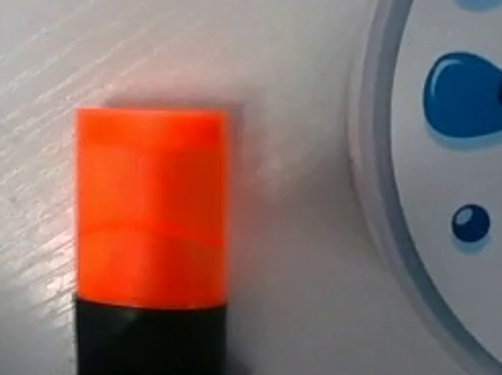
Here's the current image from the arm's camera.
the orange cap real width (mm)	24
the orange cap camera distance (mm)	124
